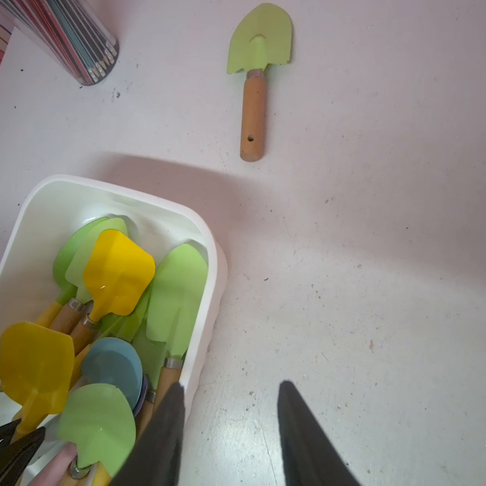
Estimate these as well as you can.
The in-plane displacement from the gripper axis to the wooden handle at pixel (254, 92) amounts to 2.4 centimeters right and 9.2 centimeters up.
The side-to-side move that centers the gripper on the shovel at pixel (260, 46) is 3.1 centimeters right.
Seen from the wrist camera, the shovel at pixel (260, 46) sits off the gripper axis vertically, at 13.4 centimeters up.
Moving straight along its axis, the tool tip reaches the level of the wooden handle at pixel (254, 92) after 25.4 centimeters.
